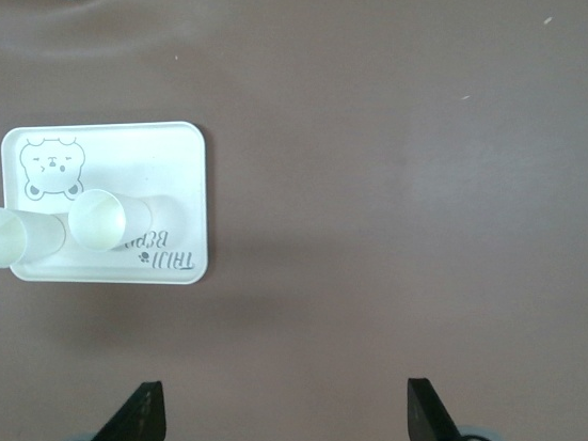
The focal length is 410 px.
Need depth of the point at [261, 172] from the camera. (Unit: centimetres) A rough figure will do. ~56 cm
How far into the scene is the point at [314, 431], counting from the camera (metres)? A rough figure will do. ~0.55 m
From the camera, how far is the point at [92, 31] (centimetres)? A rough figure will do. ~59 cm
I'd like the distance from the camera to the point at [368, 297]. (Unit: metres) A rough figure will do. ~0.53 m
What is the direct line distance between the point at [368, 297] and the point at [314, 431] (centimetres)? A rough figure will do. ~20 cm
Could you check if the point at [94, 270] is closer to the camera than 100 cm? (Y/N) Y
